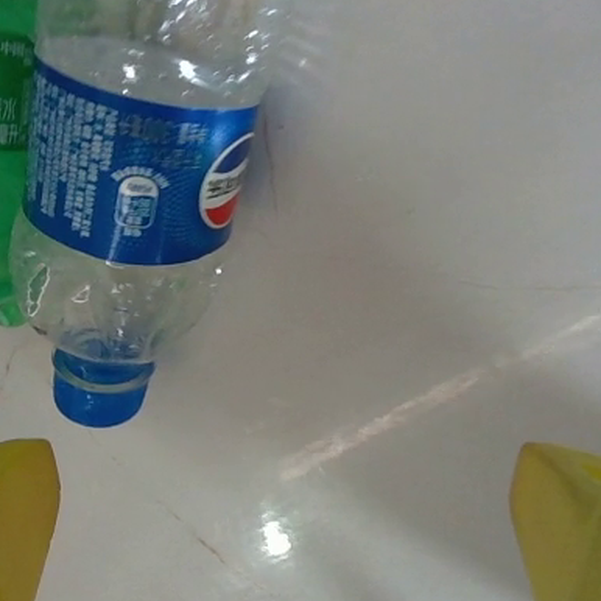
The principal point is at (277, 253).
Estimate the blue label's position minus the fingertip point, component-wise along the camera axes x right, y down, z forward, in metres.
-0.034, -0.051, 0.046
Relative to the camera, what is the 3D location of the blue-labelled bottle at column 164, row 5? Give three values in metres along the axes x right, y down, z forward.
-0.023, -0.051, 0.125
